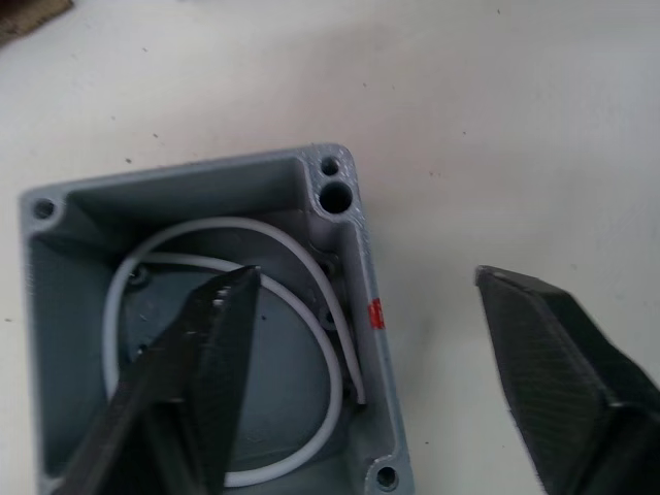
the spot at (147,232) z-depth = 105mm
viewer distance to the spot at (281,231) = 105mm
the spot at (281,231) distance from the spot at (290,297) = 21mm
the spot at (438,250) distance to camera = 121mm
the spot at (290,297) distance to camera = 116mm
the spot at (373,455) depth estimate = 89mm
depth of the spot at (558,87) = 142mm
